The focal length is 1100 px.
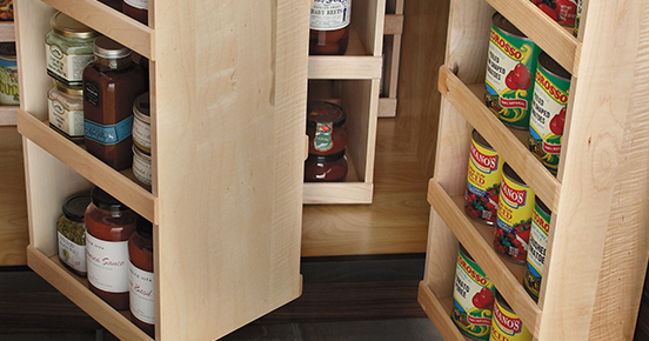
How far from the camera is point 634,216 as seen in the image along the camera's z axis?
4.60ft

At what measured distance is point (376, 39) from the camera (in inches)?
69.0

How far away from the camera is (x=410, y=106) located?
206cm

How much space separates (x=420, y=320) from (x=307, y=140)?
45cm

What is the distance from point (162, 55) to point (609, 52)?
21.4 inches

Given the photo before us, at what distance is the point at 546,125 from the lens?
1415mm

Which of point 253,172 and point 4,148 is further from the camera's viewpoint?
point 4,148

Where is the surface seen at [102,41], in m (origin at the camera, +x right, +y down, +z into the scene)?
(-0.32, -0.19, 1.55)

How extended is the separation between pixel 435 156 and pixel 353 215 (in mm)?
206

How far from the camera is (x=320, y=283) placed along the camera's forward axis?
1.99m

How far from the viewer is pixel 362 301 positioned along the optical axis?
202 cm

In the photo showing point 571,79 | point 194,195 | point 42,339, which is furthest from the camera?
point 42,339

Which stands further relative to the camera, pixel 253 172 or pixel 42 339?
pixel 42 339

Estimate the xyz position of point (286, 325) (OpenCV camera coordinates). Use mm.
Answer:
(-72, 283, 2039)

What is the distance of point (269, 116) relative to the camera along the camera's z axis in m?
1.61

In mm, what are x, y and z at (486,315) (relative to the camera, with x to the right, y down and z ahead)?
(244, 220, 1720)

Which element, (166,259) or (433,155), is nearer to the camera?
(166,259)

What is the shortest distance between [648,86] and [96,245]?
0.84 meters

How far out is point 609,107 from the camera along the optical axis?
1311 mm

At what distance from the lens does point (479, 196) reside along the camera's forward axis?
5.43 feet

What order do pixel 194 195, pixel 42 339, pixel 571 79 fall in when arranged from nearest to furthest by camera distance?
pixel 571 79
pixel 194 195
pixel 42 339

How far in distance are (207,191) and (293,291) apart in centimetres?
32

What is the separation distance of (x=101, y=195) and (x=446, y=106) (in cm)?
55
